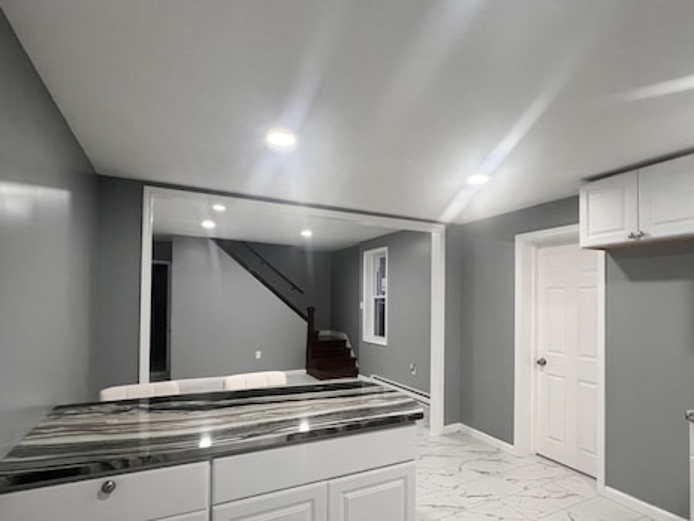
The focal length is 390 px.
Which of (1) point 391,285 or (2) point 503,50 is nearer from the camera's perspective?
(2) point 503,50

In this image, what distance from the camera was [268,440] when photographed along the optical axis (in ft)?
4.71

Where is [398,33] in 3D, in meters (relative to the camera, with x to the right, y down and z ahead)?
(0.18, -0.76, 1.40)

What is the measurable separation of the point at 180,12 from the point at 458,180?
2143mm

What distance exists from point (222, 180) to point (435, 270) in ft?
7.93

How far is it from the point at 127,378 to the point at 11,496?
6.40ft

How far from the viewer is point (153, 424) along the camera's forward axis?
157 centimetres

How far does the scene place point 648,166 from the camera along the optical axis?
249cm

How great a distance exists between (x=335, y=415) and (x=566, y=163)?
2.17m

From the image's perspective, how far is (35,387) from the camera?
5.12 feet

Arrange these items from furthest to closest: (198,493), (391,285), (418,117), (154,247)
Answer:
(154,247) → (391,285) → (418,117) → (198,493)

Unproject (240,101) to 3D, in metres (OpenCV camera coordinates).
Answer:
(-0.49, -0.72, 1.89)

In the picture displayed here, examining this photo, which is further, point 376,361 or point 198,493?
point 376,361

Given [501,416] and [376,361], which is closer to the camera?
[501,416]

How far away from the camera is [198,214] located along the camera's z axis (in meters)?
5.00

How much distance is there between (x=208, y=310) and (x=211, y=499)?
560 centimetres

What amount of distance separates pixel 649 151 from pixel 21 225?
3.16 meters

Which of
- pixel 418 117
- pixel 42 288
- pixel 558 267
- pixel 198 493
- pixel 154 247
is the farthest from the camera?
pixel 154 247

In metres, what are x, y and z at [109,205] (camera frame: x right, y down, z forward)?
(-1.77, -0.39, 3.03)

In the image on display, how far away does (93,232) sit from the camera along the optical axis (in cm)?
280

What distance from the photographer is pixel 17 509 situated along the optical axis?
43.6 inches

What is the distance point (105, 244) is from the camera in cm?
297

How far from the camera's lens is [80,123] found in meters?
2.18
